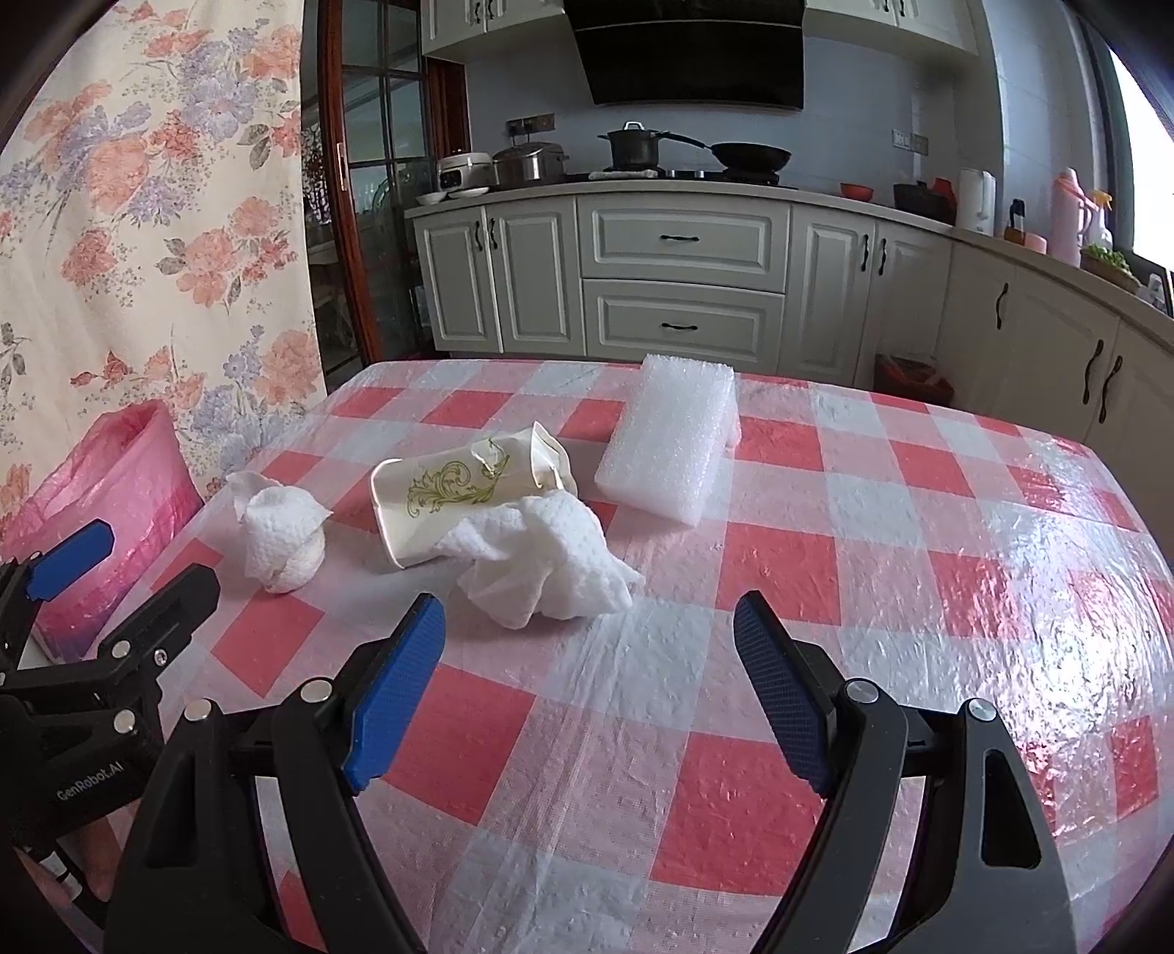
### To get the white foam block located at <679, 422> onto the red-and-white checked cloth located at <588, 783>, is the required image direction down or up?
down

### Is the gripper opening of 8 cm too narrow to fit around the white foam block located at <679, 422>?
No

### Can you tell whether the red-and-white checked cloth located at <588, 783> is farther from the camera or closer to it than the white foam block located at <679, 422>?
closer

